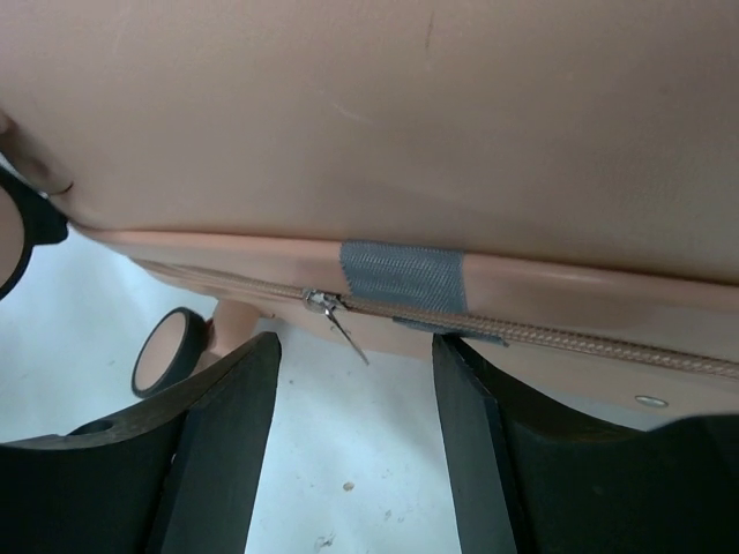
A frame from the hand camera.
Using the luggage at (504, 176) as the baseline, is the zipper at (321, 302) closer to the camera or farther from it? Farther
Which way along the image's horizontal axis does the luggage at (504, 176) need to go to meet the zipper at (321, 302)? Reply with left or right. Left
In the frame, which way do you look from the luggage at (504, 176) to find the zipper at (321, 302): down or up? Down
